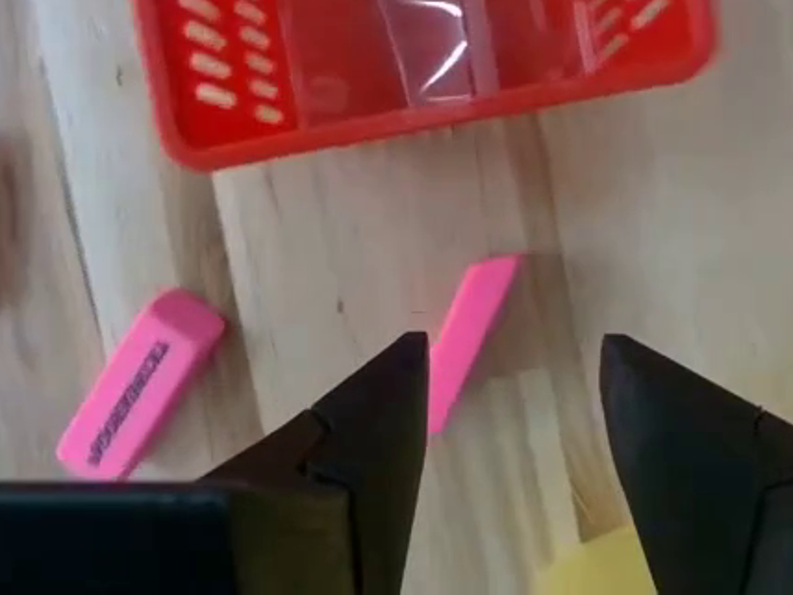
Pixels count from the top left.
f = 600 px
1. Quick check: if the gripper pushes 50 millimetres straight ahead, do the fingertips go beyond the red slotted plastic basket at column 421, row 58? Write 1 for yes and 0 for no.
0
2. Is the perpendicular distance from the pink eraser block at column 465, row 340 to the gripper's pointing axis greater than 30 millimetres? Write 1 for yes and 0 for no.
0
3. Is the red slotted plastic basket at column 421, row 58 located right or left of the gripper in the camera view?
Left
